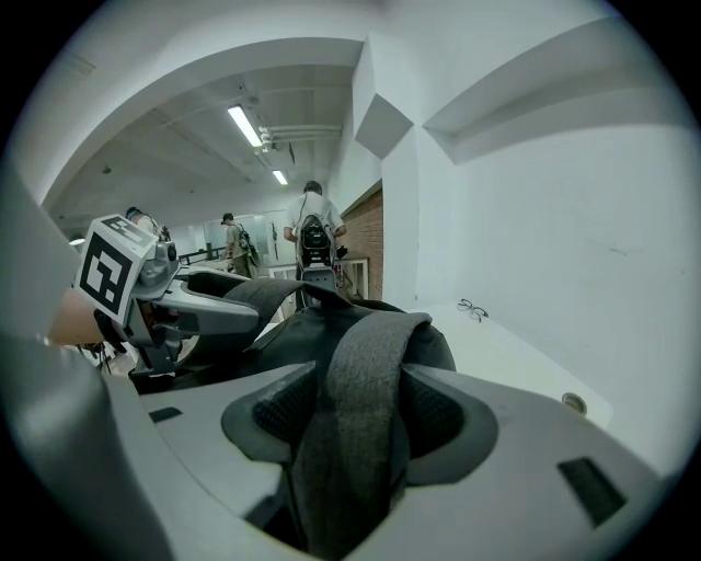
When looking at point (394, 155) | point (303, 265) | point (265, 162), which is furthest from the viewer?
point (265, 162)

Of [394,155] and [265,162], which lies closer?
[394,155]

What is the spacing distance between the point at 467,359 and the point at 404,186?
0.736 meters

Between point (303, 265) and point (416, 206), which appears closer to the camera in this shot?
point (416, 206)

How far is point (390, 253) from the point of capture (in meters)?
0.983

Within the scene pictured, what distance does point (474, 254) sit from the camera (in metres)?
0.563

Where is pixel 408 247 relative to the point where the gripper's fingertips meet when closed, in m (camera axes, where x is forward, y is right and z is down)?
(0.645, 0.288, -0.231)

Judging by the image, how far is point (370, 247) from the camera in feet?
6.851

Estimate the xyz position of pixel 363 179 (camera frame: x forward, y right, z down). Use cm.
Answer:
(151.0, 14.4, -106.9)

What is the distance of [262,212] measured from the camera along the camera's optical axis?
16.645 ft

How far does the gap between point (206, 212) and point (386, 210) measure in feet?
21.726

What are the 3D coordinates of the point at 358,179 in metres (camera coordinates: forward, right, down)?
(1.665, 0.110, -1.178)

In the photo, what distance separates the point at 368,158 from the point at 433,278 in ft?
4.196

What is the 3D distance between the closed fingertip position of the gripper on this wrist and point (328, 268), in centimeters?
155.4

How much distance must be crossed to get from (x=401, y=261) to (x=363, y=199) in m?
1.403

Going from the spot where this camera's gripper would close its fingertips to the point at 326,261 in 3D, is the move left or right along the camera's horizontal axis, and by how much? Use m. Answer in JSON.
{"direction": "left", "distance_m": 0.209}

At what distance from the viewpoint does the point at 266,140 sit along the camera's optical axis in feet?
7.427

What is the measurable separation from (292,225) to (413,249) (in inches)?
48.65

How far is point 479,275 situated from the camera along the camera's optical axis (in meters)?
0.552

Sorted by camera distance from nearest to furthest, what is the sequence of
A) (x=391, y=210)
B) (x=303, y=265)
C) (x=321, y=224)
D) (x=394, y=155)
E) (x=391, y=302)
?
(x=394, y=155)
(x=391, y=210)
(x=391, y=302)
(x=321, y=224)
(x=303, y=265)

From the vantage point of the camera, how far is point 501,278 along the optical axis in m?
0.454

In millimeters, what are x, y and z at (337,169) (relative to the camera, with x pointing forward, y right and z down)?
(2963, -223, -2342)

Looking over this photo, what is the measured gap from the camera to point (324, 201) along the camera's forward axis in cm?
153.0

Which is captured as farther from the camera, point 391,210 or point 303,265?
point 303,265

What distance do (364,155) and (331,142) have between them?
2.578 m

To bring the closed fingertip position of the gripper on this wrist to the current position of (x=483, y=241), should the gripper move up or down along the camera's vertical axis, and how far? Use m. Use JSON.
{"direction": "up", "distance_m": 0.214}

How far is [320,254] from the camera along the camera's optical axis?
155.9 centimetres
